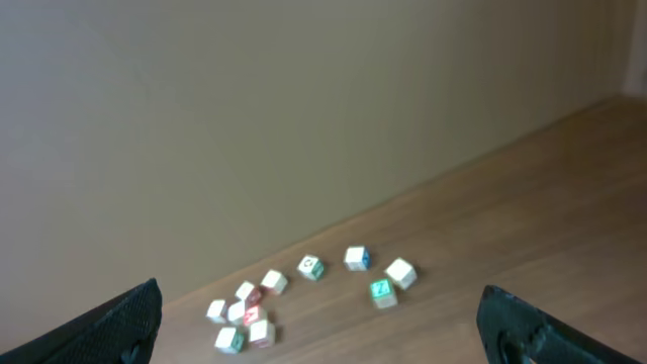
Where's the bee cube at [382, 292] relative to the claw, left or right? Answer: right
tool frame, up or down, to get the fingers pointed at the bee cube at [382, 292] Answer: down
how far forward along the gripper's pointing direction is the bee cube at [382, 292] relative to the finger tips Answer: roughly 311 millimetres
